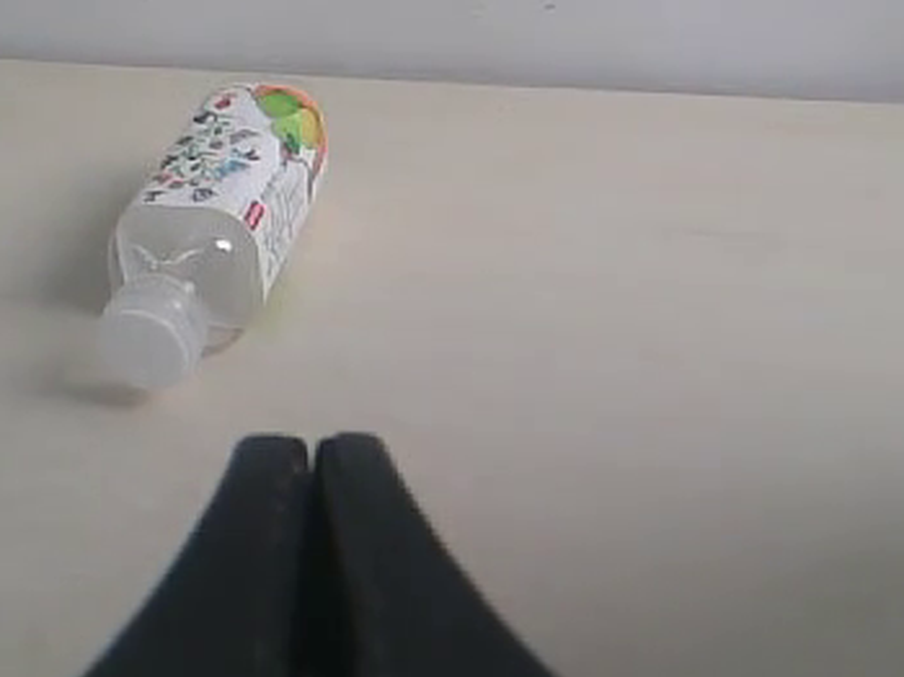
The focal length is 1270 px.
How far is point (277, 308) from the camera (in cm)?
55.4
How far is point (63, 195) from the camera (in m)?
0.662
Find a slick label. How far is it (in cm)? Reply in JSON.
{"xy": [236, 164], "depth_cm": 54.0}
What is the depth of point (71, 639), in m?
0.409
